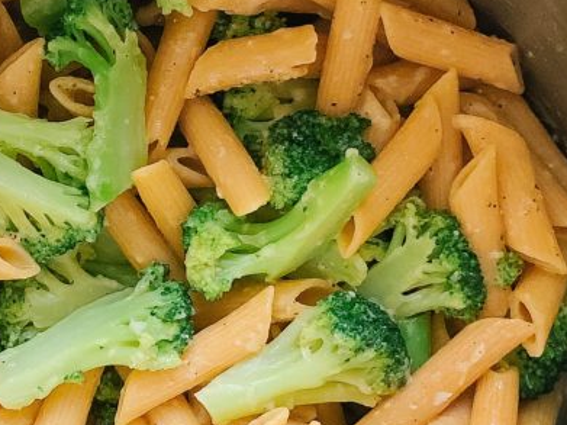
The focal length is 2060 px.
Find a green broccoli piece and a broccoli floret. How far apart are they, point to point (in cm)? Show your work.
Green broccoli piece: pixel (112, 83), depth ≈ 49.1 cm
Broccoli floret: pixel (315, 361), depth ≈ 49.4 cm
Offset in the image plane ≈ 8.2 cm
Depth offset = 49.4 - 49.1 = 0.3 cm
Distance = sqrt(offset in the image plane^2 + depth offset^2) = sqrt(8.2^2 + 0.3^2) = 8.2 cm
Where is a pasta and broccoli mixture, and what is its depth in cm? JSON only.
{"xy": [142, 347], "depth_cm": 49.1}
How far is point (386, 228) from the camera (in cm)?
50.4
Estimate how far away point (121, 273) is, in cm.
51.7
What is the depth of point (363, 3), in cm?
48.0
